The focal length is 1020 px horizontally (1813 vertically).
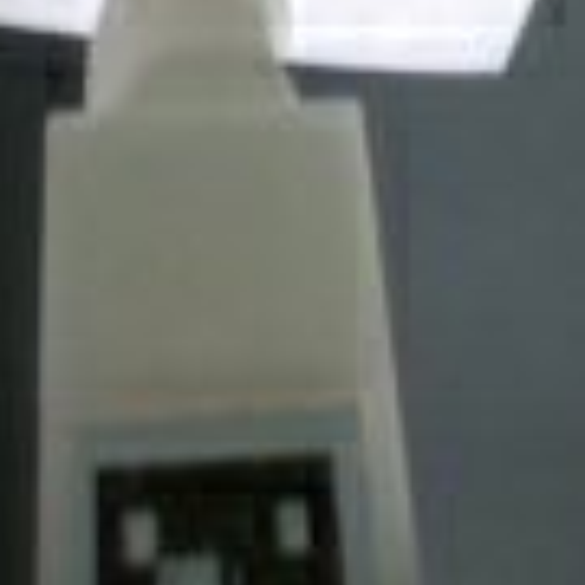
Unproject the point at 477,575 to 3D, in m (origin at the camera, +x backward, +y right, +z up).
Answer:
(-0.337, 0.057, -0.049)

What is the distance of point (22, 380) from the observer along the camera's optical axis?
26.0cm

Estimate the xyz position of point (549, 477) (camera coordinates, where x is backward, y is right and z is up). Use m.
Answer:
(-0.310, 0.073, -0.029)

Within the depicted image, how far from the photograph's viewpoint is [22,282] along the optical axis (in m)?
0.24

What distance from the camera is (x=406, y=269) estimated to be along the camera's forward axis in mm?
254

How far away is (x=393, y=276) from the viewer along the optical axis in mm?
254

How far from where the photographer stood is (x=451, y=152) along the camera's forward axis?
23.5cm

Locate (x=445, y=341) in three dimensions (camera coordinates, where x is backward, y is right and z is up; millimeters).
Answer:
(-271, 39, -7)

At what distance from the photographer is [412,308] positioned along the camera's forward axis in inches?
10.32

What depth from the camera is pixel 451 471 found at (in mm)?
304

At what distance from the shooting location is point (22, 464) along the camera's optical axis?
280 millimetres

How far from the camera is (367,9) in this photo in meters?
0.17
